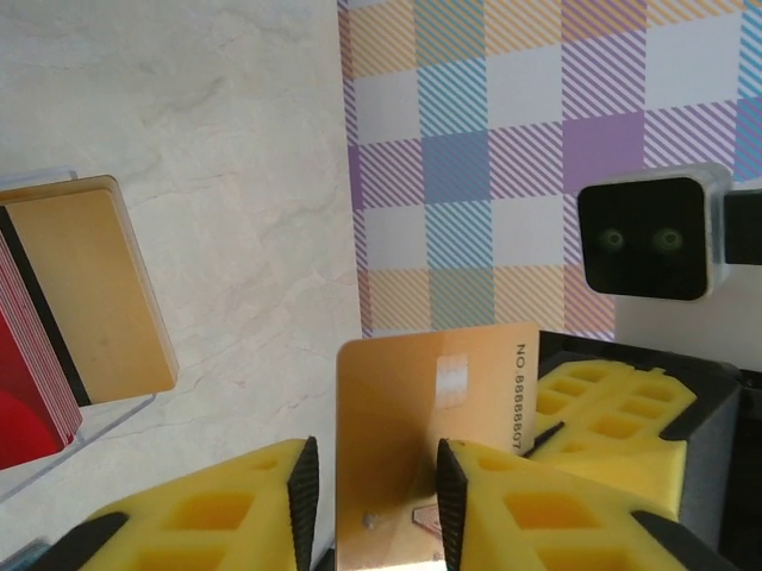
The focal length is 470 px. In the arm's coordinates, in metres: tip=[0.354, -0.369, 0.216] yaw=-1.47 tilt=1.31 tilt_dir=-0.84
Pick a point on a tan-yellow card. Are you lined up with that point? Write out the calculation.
Tan-yellow card: at (411, 391)
Where the gripper would land, going straight down: (378, 463)
Gap right in the picture ~ -0.001 m
Gap up in the picture ~ 0.014 m
Picture right, in the arm's axes = (cos(yaw), sin(yaw)) = (cos(-1.47), sin(-1.47)) = (0.101, -0.995)
Picture up, in the arm's axes = (-sin(yaw), cos(yaw)) = (0.995, 0.101)
Move = gap right * picture right + gap up * picture up = -0.001 * (0.101, -0.995) + 0.014 * (0.995, 0.101) = (0.014, 0.002) m
Target = tip + move = (0.354, -0.369) + (0.014, 0.002) = (0.368, -0.367) m
Distance to move = sqrt(0.014**2 + 0.002**2) = 0.014 m
Lined up (within 0.02 m)? 0.014 < 0.02, so yes
